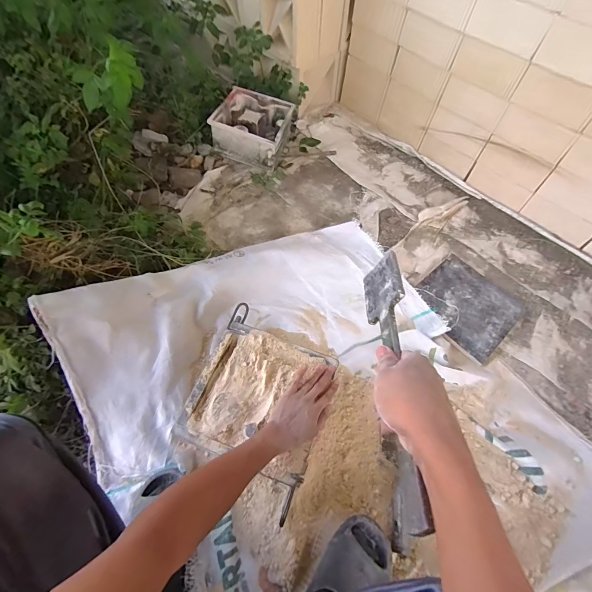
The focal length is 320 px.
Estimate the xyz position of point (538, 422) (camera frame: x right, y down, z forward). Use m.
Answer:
(0.530, 0.277, 0.707)

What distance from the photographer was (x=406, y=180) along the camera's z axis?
1.122m

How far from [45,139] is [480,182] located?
3.987ft

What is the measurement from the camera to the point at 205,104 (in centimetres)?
105.3

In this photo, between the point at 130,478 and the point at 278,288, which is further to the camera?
the point at 278,288

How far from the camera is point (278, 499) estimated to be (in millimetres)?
616

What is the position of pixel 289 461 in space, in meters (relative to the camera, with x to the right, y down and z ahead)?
(-0.011, 0.286, 0.560)

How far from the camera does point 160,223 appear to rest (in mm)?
883

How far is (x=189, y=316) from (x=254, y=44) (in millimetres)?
976

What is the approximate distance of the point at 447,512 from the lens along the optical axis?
21.8 cm

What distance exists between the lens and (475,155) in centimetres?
102.4

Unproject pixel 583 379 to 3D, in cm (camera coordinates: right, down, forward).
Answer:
(68.5, 20.0, 77.1)

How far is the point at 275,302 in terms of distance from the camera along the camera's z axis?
0.847 metres

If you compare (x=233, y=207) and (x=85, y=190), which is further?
(x=233, y=207)

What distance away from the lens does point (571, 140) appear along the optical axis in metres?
0.825

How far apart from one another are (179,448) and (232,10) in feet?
4.663

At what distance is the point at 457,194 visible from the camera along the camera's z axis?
1.114 m

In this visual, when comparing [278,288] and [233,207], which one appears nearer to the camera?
[278,288]

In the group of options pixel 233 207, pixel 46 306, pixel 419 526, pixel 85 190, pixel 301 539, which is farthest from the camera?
pixel 233 207

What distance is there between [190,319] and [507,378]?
76.8 cm

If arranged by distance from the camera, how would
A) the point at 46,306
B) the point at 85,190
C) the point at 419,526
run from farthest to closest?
the point at 85,190 > the point at 46,306 > the point at 419,526

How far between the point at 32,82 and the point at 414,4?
3.388 feet

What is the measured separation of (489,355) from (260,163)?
0.908 m
